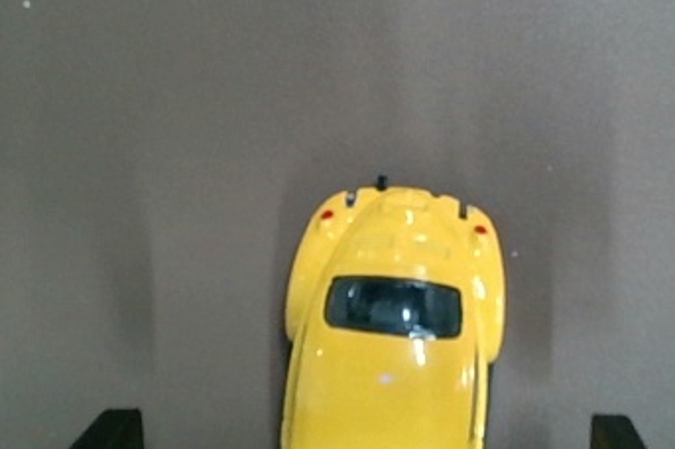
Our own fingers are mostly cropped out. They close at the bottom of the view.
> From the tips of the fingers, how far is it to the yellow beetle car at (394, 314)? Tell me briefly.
About 0.036 m from the yellow beetle car.
